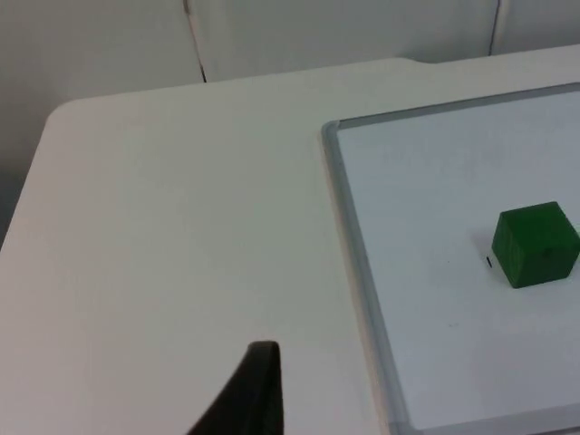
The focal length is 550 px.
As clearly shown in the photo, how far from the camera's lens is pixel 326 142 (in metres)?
0.63

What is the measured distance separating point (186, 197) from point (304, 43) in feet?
0.88

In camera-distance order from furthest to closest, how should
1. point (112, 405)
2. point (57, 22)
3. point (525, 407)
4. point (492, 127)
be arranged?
1. point (57, 22)
2. point (492, 127)
3. point (112, 405)
4. point (525, 407)

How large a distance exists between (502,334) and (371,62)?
42.5cm

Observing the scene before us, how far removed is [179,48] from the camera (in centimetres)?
71.1

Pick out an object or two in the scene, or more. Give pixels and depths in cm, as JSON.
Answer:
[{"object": "white desk", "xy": [163, 227], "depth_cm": 57.0}]

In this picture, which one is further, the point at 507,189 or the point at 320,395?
the point at 507,189

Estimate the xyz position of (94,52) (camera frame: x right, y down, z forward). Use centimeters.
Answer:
(-25.0, -22.1, 70.6)

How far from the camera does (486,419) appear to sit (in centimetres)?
40.5

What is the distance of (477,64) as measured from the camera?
2.337 ft

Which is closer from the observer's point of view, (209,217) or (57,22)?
(209,217)

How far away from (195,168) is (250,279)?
179 mm

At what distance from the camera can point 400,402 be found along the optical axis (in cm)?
41.9

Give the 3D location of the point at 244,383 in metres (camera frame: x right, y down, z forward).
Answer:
(-0.009, 0.027, 0.097)

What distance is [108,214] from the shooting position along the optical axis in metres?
0.59

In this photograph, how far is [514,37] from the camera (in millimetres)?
744

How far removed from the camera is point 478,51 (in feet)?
2.47

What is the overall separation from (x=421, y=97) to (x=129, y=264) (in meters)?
0.39
